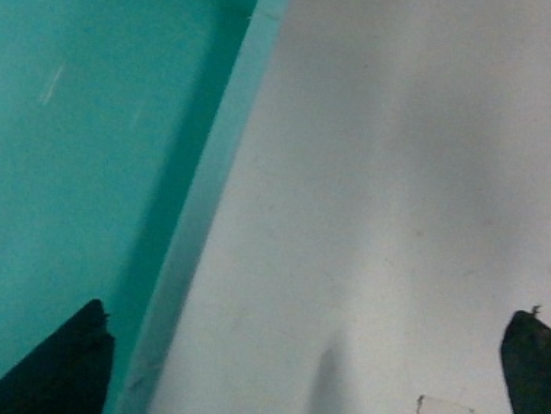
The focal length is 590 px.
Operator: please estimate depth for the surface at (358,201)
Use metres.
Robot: 0.181 meters.
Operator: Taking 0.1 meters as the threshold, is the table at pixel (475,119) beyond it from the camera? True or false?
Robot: True.
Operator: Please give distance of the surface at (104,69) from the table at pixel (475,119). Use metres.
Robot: 0.121 meters.
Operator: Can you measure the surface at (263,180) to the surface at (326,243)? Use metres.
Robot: 0.027 meters.
